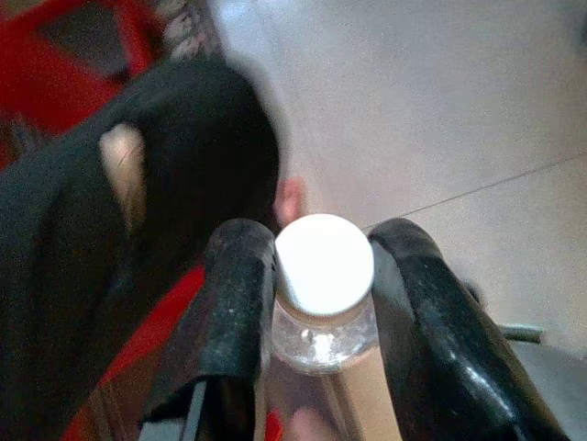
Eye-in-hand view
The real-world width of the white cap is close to 2.3 cm.
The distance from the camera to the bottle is 10.6 cm.
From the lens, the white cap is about 9.4 cm away.
